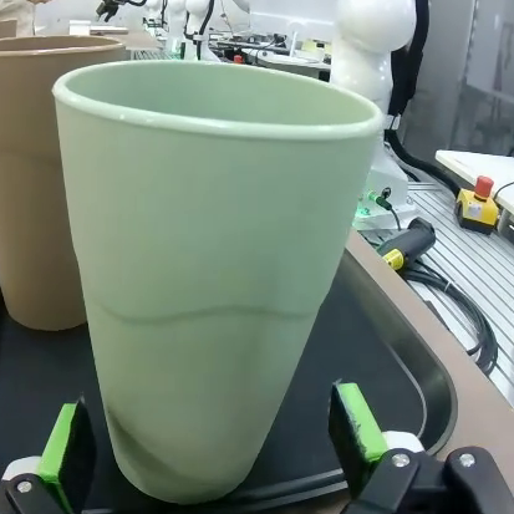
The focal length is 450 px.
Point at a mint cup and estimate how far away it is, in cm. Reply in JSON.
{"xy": [215, 177], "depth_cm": 8.2}
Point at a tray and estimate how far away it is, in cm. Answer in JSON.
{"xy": [19, 373], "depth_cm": 22.1}
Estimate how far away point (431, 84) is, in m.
3.398
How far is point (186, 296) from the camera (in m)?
0.100
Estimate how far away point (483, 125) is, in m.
2.901
